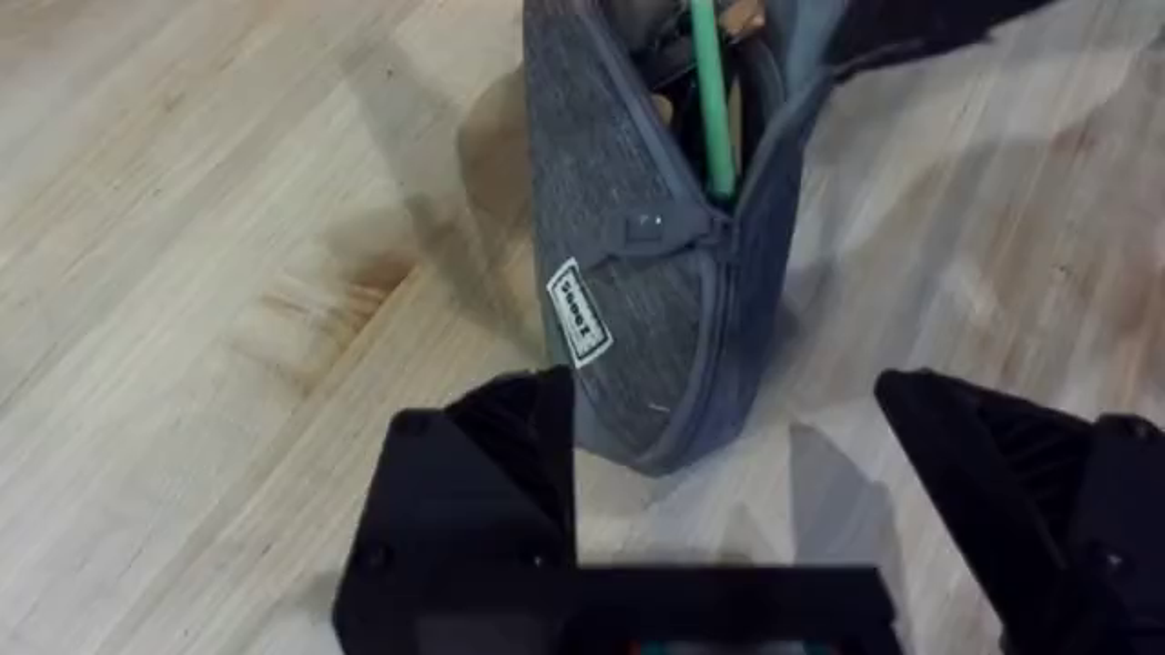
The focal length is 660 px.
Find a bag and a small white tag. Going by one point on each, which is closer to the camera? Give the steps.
Bag: pixel (661, 261), depth ~ 21.2 cm
Small white tag: pixel (588, 335), depth ~ 24.0 cm
Compare the depths: 21.2 < 24.0
Closer: bag
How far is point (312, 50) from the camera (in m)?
0.333
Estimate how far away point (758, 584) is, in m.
0.100
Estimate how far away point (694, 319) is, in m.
0.206
